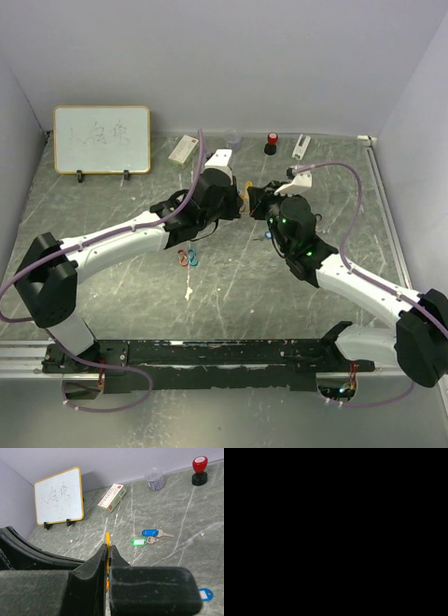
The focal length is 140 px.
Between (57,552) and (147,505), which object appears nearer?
(147,505)

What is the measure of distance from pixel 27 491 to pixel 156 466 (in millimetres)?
673

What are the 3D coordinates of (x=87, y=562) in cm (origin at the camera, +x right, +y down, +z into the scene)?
(-1.9, 2.2, 9.4)

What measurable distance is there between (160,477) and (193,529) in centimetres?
20.2

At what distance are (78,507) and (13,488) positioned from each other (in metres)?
0.41

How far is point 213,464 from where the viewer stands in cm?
43.2

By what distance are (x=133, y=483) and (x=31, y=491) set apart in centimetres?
57.9

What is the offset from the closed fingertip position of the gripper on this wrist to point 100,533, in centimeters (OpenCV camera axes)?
(-4.7, -0.9, 34.3)

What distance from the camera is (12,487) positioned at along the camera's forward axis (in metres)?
0.68

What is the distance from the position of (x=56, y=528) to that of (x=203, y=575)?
582 millimetres

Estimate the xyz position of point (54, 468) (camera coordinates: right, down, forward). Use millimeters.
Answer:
(-277, -291, 631)

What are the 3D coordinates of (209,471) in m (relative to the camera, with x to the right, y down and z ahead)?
(0.294, -0.183, 0.422)

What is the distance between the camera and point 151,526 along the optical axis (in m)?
0.41

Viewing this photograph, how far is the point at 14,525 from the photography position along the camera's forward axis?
67.7 centimetres

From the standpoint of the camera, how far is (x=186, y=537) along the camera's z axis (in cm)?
34.9

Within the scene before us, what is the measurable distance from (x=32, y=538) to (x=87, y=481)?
1.307 feet

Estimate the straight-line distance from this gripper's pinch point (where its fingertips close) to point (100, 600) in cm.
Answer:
8.5

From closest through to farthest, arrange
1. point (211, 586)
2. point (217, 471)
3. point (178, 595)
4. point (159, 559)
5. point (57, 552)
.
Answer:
1. point (178, 595)
2. point (211, 586)
3. point (159, 559)
4. point (217, 471)
5. point (57, 552)

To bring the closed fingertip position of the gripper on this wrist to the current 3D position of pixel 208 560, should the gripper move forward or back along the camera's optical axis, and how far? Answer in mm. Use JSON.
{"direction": "forward", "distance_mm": 151}

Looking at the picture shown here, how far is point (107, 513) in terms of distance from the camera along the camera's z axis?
53.2 cm

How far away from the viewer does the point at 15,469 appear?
2.254 feet

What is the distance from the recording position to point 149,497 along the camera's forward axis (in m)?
0.48

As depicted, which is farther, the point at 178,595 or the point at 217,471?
the point at 217,471

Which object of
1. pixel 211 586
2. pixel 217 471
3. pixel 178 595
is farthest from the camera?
pixel 217 471

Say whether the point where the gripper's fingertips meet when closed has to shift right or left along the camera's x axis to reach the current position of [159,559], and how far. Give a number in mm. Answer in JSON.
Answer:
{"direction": "right", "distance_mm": 117}

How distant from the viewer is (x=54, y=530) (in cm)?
63.2

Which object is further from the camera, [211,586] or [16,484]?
[16,484]
